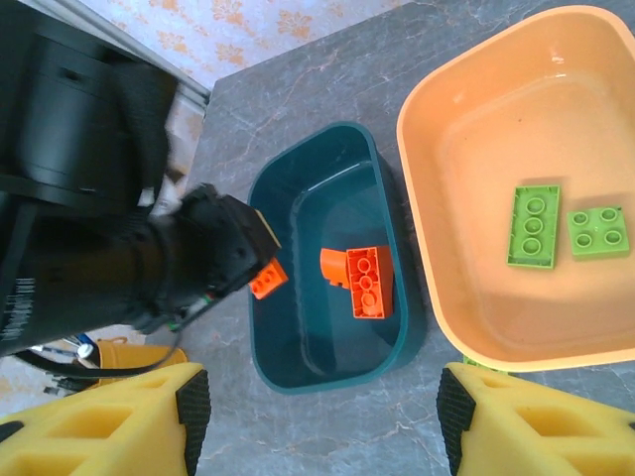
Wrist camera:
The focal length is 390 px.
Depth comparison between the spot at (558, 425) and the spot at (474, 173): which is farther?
I think the spot at (474, 173).

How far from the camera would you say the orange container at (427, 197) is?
The camera is 0.324 metres from the orange container at (427, 197).

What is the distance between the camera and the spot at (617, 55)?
About 0.263 metres from the camera.

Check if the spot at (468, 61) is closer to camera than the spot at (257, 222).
no

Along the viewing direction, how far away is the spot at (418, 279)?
That's 0.336 metres.

